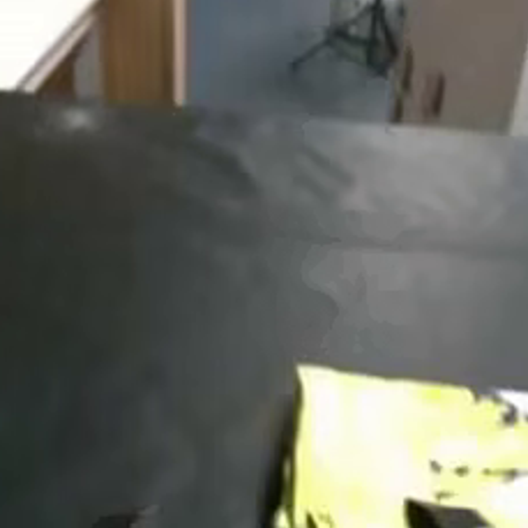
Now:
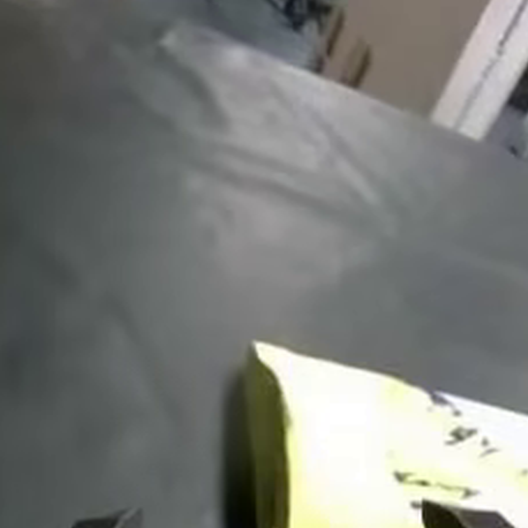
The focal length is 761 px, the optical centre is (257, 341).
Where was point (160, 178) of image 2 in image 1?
[198, 255]
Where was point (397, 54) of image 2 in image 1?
[468, 72]
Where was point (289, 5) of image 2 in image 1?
[369, 56]
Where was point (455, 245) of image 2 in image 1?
[502, 244]
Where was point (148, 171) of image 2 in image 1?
[186, 251]
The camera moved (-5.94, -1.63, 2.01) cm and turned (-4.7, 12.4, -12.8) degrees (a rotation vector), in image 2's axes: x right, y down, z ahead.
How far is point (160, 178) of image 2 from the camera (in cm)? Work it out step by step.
In image 1: (198, 255)
Lens distortion: small
With the camera's turn undone = (198, 255) rotated by (4.7, -12.4, 12.8) degrees = (55, 156)
Disparity in x = 55 - 160 = -105 px
Pixels from centre = 55 - 257 = -202 px
Depth = (focal length · move right - pixels from centre · move ahead) / disparity = (761 · (-5.94) - (-202) · 2.01) / (-105) = (-4520.34 - (-406.02)) / (-105) = -4114.32 / (-105) = 39.2 cm
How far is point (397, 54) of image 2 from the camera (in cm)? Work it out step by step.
In image 1: (468, 72)
Lens distortion: small
With the camera's turn undone = (468, 72) rotated by (4.7, -12.4, 12.8) degrees = (363, 49)
Disparity in x = 363 - 397 = -34 px
Pixels from centre = 363 - 257 = 106 px
Depth = (focal length · move right - pixels from centre · move ahead) / disparity = (761 · (-5.94) - 106 · 2.01) / (-34) = (-4520.34 - 213.06) / (-34) = -4733.4 / (-34) = 139.2 cm
